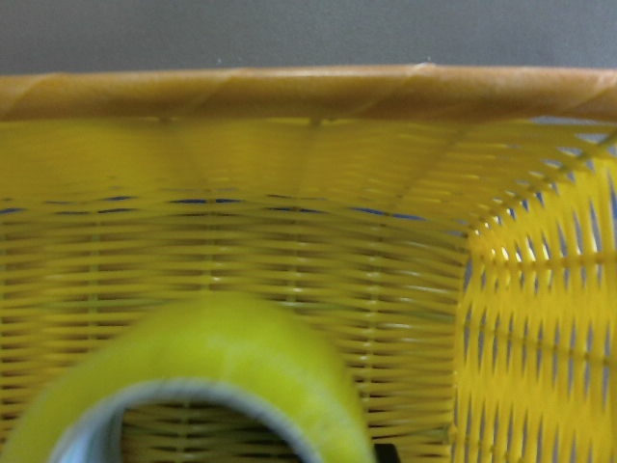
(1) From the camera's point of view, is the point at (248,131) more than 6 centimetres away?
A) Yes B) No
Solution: A
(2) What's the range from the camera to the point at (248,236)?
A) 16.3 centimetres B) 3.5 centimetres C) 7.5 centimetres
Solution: A
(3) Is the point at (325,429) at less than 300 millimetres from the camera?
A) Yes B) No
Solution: A
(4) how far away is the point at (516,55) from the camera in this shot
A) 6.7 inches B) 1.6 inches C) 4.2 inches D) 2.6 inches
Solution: A
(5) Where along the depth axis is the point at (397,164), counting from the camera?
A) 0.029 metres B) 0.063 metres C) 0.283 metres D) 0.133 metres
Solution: D
